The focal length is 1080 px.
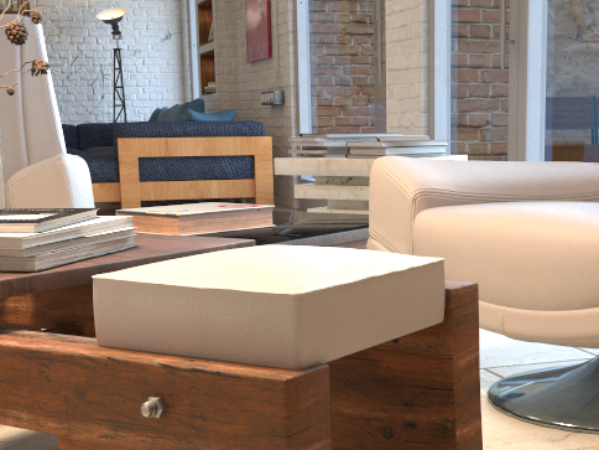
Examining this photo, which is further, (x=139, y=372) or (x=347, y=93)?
(x=347, y=93)

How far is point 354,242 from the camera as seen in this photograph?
2.92 metres

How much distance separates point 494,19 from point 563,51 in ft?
2.20

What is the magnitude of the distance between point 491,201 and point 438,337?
89 cm

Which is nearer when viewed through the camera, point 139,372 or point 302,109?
point 139,372

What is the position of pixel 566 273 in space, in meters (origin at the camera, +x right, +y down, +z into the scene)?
(0.49, 0.09, 1.96)

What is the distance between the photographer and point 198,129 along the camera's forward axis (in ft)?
25.2

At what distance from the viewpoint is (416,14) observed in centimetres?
559

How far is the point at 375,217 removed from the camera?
8.25ft

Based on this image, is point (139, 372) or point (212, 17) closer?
point (139, 372)

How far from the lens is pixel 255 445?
1.33 m

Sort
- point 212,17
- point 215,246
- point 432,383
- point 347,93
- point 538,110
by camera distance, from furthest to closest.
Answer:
point 212,17 > point 347,93 > point 538,110 > point 215,246 > point 432,383

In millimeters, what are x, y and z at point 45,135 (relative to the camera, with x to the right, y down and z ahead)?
(-864, -295, 3842)

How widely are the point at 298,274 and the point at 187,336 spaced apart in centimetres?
17

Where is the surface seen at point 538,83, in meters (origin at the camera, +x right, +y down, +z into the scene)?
(1.00, -0.58, 4.53)

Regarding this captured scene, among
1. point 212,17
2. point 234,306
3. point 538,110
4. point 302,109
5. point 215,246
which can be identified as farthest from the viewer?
point 212,17

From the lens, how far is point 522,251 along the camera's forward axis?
206cm

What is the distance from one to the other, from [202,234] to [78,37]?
9.71 metres

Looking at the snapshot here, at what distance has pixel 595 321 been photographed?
6.29 ft

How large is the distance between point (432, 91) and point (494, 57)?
23.7 inches

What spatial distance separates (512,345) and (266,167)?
4.96 metres

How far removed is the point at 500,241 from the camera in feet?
6.93

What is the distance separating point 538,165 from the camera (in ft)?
8.73
